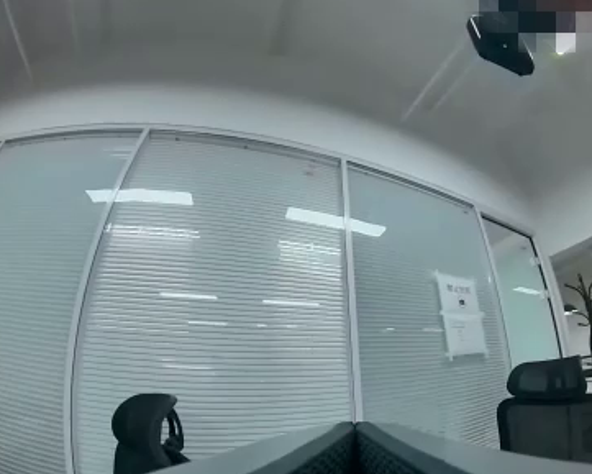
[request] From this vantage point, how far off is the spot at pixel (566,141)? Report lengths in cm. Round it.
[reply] I'd say 166 cm.
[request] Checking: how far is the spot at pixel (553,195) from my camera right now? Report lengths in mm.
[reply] Depth: 1728 mm.
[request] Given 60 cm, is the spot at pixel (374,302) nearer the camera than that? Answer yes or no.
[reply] No.
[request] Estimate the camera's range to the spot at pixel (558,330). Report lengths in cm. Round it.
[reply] It's 126 cm away.
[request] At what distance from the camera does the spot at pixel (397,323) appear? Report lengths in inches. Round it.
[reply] It's 39 in away.
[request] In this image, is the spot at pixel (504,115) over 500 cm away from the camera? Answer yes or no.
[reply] No.
